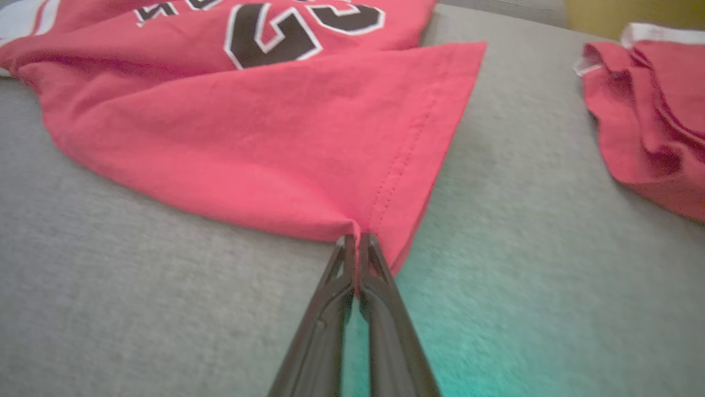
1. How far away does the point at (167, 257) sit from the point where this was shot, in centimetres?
10.5 centimetres
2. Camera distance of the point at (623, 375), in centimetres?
9.3 centimetres
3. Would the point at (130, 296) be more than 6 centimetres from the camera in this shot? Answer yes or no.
yes
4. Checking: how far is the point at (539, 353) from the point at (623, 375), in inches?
1.3 inches
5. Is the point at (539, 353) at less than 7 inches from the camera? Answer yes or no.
yes
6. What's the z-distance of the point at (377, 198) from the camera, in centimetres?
10.6 centimetres
